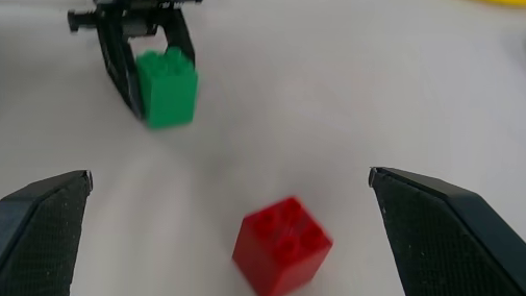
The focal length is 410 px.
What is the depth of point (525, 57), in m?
0.398
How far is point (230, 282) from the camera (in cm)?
21.1
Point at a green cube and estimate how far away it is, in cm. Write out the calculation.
Pixel: (168, 75)
Edges: (164, 53), (176, 124)
Size in pixels = sqrt((176 - 164)^2 + (124 - 53)^2) = 72 px
Real size ≈ 4.7 cm
Distance = focal length * real size / size in pixels = 410 * 4.7 / 72 = 26.8 cm
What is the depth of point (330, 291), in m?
0.211
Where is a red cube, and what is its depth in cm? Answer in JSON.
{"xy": [280, 249], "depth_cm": 18.0}
